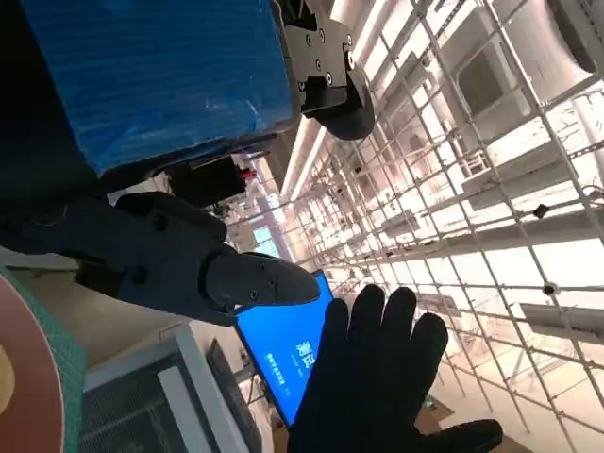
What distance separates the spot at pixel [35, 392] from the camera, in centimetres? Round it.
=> 29 centimetres
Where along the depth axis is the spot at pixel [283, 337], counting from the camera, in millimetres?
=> 1228 millimetres
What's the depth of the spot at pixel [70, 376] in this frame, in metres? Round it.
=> 0.49 metres
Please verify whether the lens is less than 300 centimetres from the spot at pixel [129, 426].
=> Yes
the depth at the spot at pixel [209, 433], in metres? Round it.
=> 1.07 metres
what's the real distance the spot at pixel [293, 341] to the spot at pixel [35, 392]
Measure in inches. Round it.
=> 39 inches
